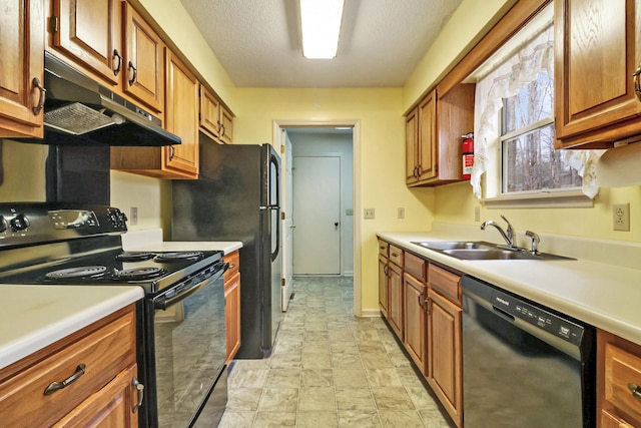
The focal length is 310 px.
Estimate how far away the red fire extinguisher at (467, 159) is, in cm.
229.5
